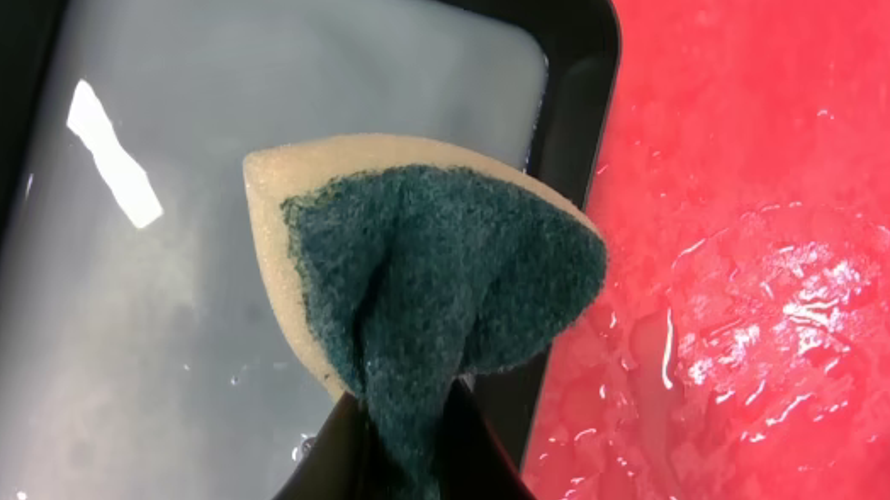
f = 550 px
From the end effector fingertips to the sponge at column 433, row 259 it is 3.2 cm.
